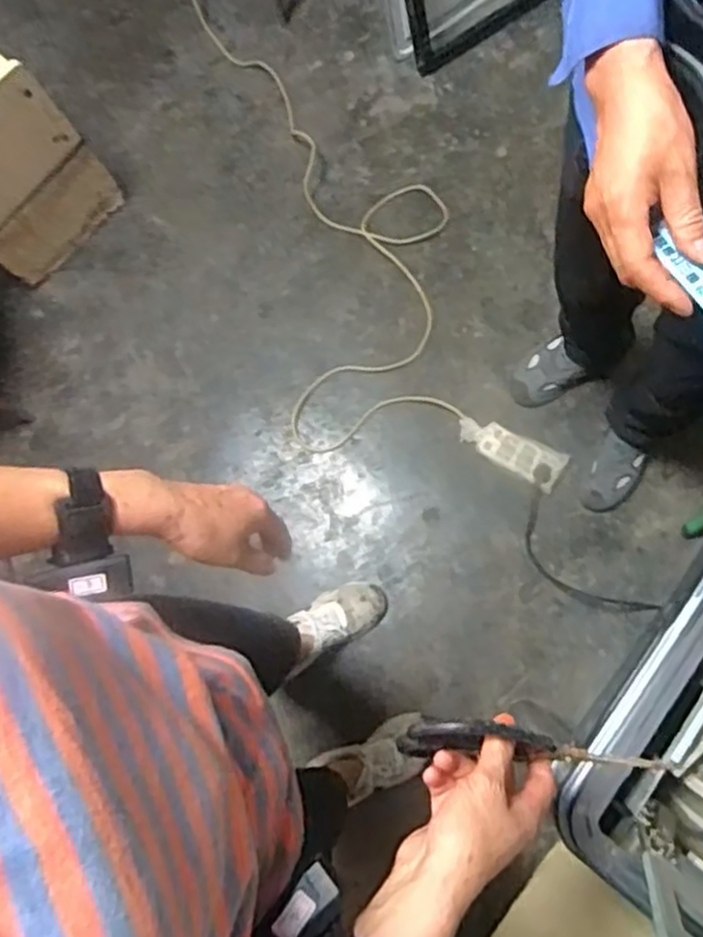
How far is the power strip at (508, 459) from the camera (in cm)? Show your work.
Endpoints: (461, 424), (561, 475)
Real span ≈ 23.4 cm
Span in pixels = √((561 - 461)² + (475 - 424)²) = 112 px
Focal length ≈ 740 px
Depth = focal length · real span / span in pixels = 740 · 23.4 / 112 = 154.6 cm
